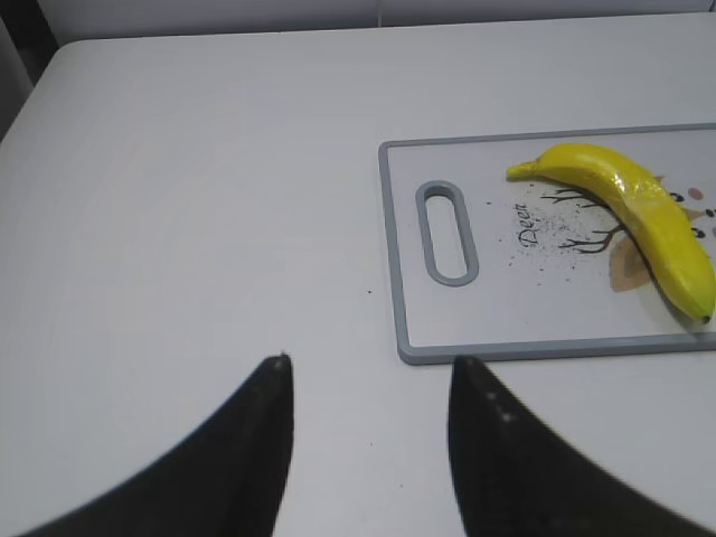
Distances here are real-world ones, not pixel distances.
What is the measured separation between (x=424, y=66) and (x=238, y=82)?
0.200m

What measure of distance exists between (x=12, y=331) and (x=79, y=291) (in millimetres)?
51

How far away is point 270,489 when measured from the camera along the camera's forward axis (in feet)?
0.322

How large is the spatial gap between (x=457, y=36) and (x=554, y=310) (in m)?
0.377

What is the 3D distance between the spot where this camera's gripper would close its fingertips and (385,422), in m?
0.240

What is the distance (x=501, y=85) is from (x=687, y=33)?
0.781ft

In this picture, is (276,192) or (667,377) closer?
(667,377)

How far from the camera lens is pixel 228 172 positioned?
49.9cm

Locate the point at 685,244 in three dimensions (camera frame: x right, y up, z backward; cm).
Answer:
(22.6, 0.5, -38.7)

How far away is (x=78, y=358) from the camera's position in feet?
1.259

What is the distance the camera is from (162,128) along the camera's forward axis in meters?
0.543

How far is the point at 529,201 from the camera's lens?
456 millimetres

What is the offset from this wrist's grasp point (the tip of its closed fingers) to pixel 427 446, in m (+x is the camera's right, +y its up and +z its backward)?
(0.038, -0.087, -0.217)

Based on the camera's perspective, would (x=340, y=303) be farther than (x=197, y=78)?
No

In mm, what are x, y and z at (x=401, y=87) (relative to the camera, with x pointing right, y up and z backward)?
(41, 171, -573)

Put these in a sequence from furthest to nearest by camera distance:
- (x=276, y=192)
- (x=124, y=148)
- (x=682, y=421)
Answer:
(x=124, y=148)
(x=276, y=192)
(x=682, y=421)

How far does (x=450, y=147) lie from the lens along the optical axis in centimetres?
50.4

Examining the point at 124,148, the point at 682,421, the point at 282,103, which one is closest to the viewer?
the point at 682,421

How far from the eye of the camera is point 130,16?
2.155 feet

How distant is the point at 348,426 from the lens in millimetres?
347

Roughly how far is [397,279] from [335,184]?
120 mm

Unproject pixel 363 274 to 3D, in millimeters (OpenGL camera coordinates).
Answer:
(1, -18, -422)

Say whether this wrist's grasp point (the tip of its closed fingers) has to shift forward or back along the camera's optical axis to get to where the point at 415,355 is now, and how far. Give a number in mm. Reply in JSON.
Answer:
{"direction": "forward", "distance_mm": 251}

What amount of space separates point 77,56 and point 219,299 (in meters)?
0.403

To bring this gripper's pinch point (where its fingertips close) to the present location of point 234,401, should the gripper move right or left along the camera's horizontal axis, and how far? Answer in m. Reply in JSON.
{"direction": "left", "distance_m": 0.024}

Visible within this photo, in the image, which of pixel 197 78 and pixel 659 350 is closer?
pixel 659 350

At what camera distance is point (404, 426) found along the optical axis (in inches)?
13.61
